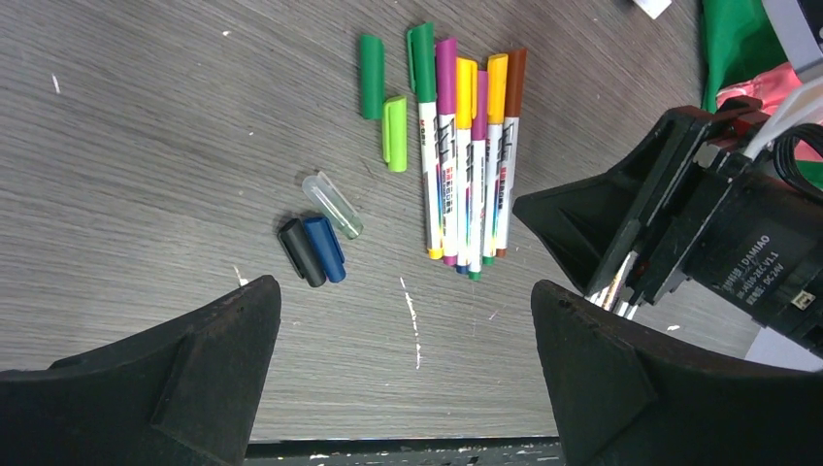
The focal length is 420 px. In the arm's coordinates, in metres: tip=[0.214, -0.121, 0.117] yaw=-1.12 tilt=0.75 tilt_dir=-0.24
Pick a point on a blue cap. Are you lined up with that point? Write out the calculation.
Blue cap: at (318, 227)
Spot straight below the gripper: (316, 221)
Offset right in the picture ≈ 0.000 m
Offset up in the picture ≈ -0.004 m
Picture right, in the arm's axes = (cos(yaw), sin(yaw)) = (cos(-1.12), sin(-1.12)) = (0.436, -0.900)
Picture up, in the arm's axes = (-sin(yaw), cos(yaw)) = (0.900, 0.436)
Move = offset right · picture right + offset up · picture up = 0.000 · (0.436, -0.900) + (-0.004) · (0.900, 0.436) = (-0.004, -0.002) m
Target = tip + move = (0.214, -0.121) + (-0.004, -0.002) = (0.210, -0.123) m
Distance to move = √((-0.004)² + (-0.002)²) = 0.004 m
Lined up (within 0.02 m)? 0.004 < 0.02, so yes
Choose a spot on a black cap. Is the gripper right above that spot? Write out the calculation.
Black cap: at (292, 235)
Spot straight below the gripper: (316, 221)
Offset right in the picture ≈ -0.014 m
Offset up in the picture ≈ -0.006 m
Picture right, in the arm's axes = (cos(yaw), sin(yaw)) = (cos(-1.12), sin(-1.12)) = (0.436, -0.900)
Picture up, in the arm's axes = (-sin(yaw), cos(yaw)) = (0.900, 0.436)
Move = offset right · picture right + offset up · picture up = -0.014 · (0.436, -0.900) + (-0.006) · (0.900, 0.436) = (-0.012, 0.010) m
Target = tip + move = (0.214, -0.121) + (-0.012, 0.010) = (0.202, -0.111) m
Distance to move = √((-0.012)² + 0.010²) = 0.016 m
Lined up (within 0.02 m)? 0.016 < 0.02, so yes
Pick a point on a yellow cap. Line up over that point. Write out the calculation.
Yellow cap: at (498, 60)
Spot straight below the gripper: (316, 221)
Offset right in the picture ≈ 0.117 m
Offset up in the picture ≈ 0.085 m
Picture right, in the arm's axes = (cos(yaw), sin(yaw)) = (cos(-1.12), sin(-1.12)) = (0.436, -0.900)
Picture up, in the arm's axes = (-sin(yaw), cos(yaw)) = (0.900, 0.436)
Move = offset right · picture right + offset up · picture up = 0.117 · (0.436, -0.900) + 0.085 · (0.900, 0.436) = (0.128, -0.068) m
Target = tip + move = (0.214, -0.121) + (0.128, -0.068) = (0.342, -0.189) m
Distance to move = √(0.128² + (-0.068)²) = 0.145 m
Lined up already (within 0.02 m)? 0.145 ≥ 0.02, so no
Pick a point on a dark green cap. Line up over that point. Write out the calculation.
Dark green cap: at (373, 62)
Spot straight below the gripper: (316, 221)
Offset right in the picture ≈ 0.035 m
Offset up in the picture ≈ 0.081 m
Picture right, in the arm's axes = (cos(yaw), sin(yaw)) = (cos(-1.12), sin(-1.12)) = (0.436, -0.900)
Picture up, in the arm's axes = (-sin(yaw), cos(yaw)) = (0.900, 0.436)
Move = offset right · picture right + offset up · picture up = 0.035 · (0.436, -0.900) + 0.081 · (0.900, 0.436) = (0.088, 0.004) m
Target = tip + move = (0.214, -0.121) + (0.088, 0.004) = (0.302, -0.117) m
Distance to move = √(0.088² + 0.004²) = 0.088 m
Lined up already (within 0.02 m)? 0.088 ≥ 0.02, so no
